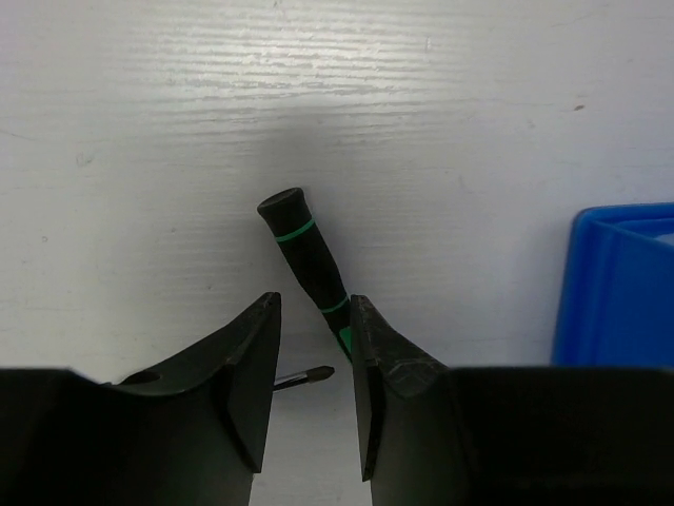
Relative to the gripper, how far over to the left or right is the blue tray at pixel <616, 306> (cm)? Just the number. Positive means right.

10.9

